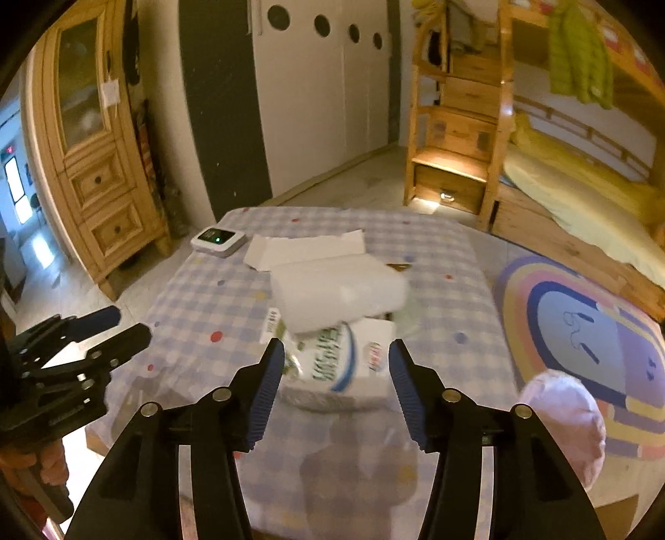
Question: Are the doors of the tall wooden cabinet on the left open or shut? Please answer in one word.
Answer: Shut

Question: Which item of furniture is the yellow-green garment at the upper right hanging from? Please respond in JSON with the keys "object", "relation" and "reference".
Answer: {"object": "yellow-green garment", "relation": "hanging from", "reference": "bunk bed"}

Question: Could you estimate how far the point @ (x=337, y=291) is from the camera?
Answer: 19.5 cm

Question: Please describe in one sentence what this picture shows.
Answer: Black gripper fingers reach towards a cloth-covered table holding a white roll and a printed plastic package, in a room with a wooden bunk bed, a wooden cabinet and a colourful rug.

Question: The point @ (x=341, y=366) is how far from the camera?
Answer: 18.9 cm

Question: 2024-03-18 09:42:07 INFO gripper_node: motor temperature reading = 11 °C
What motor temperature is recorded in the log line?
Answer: 11 °C

